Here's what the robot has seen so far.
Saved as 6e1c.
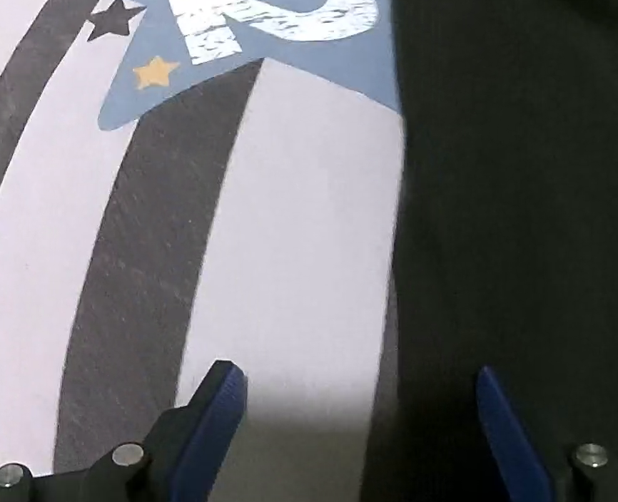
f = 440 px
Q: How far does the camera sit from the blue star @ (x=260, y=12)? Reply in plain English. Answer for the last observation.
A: Estimated at 7.1 inches.
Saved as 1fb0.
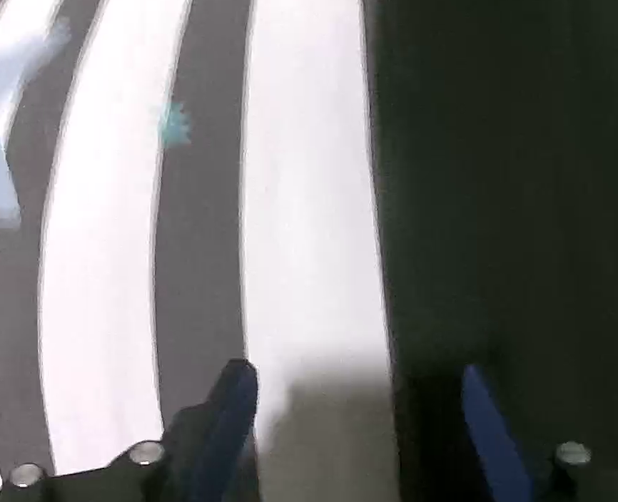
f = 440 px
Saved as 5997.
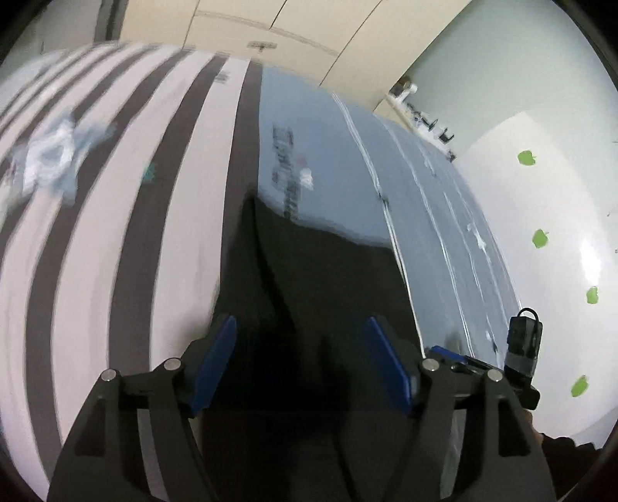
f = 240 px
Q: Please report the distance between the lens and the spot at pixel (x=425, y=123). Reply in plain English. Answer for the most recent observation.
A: Somewhere near 36.4 inches.
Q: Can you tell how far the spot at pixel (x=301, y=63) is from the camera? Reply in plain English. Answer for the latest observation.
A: Approximately 36.5 inches.
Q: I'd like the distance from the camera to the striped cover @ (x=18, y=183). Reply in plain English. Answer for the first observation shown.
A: That's 5.8 inches.
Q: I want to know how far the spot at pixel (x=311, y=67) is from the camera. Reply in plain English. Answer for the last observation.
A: 37.6 inches or so.
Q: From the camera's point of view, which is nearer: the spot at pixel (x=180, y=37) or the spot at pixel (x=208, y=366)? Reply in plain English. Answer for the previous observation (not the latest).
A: That would be the spot at pixel (x=208, y=366).
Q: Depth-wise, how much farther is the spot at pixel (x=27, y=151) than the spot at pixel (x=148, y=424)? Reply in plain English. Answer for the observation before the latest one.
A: By about 1.6 inches.
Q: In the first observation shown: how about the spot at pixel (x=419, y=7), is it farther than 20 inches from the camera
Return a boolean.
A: False
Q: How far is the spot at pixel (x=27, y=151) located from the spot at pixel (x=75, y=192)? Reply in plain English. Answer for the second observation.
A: The distance is about 2.2 inches.
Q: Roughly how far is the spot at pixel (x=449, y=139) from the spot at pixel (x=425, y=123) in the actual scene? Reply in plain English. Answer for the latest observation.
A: It's about 7.2 inches.
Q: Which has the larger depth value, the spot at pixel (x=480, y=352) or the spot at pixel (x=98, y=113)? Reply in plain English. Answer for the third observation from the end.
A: The spot at pixel (x=98, y=113) is farther.
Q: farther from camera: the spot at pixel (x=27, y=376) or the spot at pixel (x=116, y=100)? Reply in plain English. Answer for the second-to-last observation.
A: It's the spot at pixel (x=116, y=100).
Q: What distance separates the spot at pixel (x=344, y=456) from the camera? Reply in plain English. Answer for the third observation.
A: Approximately 5.9 inches.
